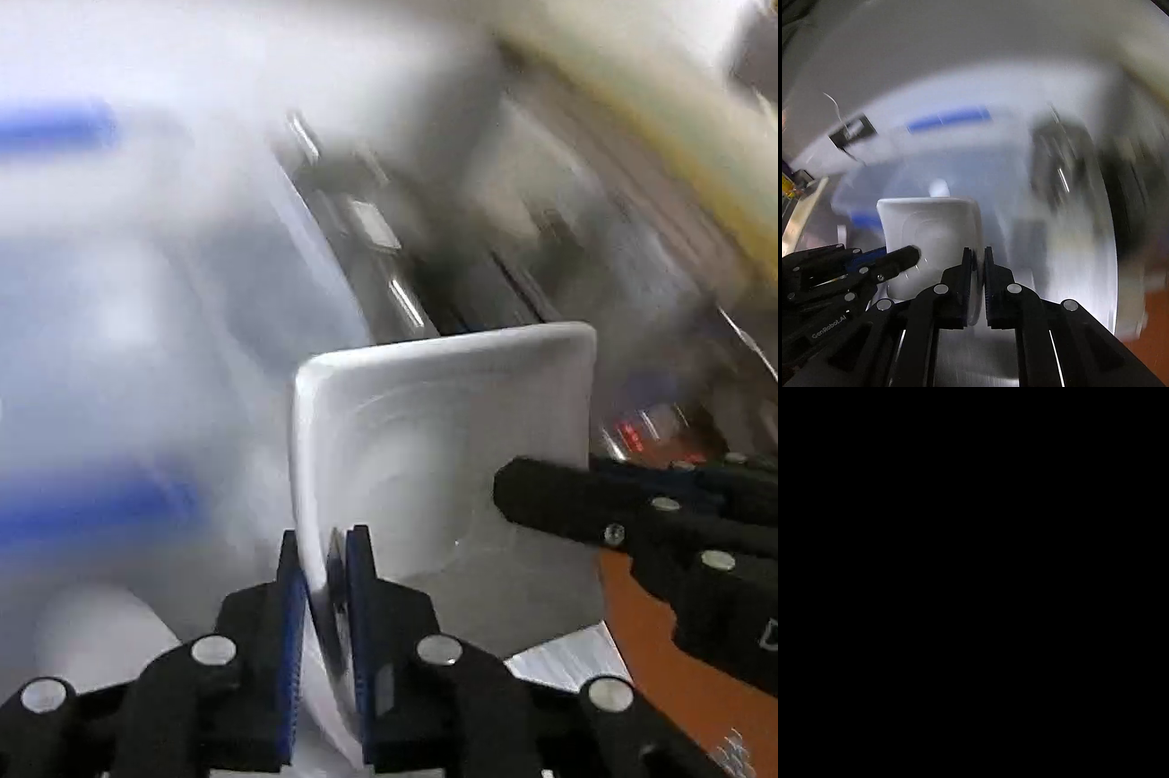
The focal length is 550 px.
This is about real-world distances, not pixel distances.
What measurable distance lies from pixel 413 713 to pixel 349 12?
450 mm

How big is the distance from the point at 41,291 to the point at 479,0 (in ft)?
1.428

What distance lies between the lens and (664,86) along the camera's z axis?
0.372m

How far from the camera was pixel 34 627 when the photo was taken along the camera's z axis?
0.743ft

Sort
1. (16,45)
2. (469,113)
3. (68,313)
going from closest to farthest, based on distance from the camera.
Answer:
(16,45), (68,313), (469,113)

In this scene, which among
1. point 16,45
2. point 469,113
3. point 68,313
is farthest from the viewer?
point 469,113

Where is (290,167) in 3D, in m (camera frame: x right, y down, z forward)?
(-0.082, -0.195, 0.451)

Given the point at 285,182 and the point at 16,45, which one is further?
the point at 285,182

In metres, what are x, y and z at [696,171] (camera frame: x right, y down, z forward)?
(0.247, -0.173, 0.365)

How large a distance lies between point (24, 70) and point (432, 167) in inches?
15.15

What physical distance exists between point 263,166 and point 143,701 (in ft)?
1.474

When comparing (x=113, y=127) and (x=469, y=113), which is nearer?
(x=113, y=127)

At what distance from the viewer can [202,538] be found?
0.997 feet

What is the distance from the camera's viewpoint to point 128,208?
39.6 cm

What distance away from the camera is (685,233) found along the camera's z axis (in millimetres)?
385

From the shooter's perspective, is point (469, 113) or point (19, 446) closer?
point (19, 446)

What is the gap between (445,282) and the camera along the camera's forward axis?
523 millimetres

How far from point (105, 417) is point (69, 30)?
27.3 centimetres

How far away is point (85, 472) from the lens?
0.296m

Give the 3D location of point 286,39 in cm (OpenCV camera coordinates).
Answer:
(-7.1, -27.0, 35.8)

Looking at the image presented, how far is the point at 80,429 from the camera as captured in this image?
1.020 ft

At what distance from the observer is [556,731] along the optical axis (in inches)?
2.54

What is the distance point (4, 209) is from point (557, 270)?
1.500 ft
